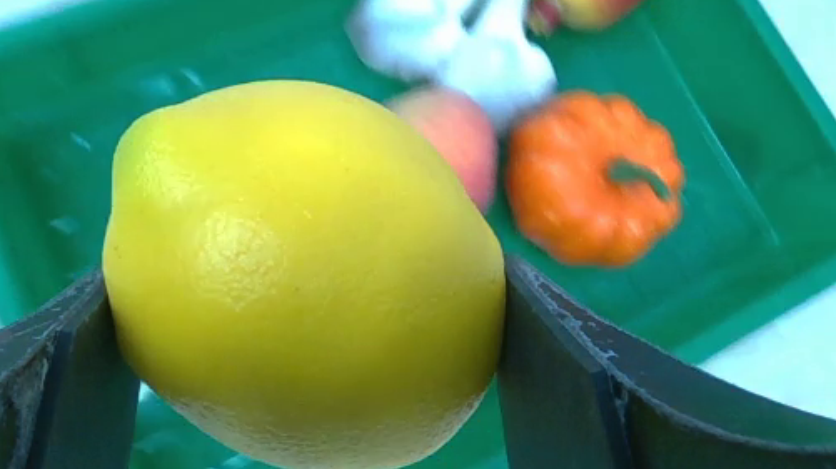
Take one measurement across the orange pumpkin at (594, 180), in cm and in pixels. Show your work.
Actual span ≈ 7.7 cm
Opposite edges: (590, 264), (599, 95)
Apparent span = √((599 − 590)² + (264 − 95)²) = 169 px
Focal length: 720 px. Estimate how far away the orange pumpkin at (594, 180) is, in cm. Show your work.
Distance = focal length × actual span ÷ apparent span = 720 × 7.7 ÷ 169 = 32.8 cm
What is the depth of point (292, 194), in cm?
10.5
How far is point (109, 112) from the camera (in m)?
0.347
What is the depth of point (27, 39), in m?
0.291
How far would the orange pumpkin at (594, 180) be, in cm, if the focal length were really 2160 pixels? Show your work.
Distance = focal length × actual span ÷ apparent span = 2160 × 7.7 ÷ 169 = 98.4 cm
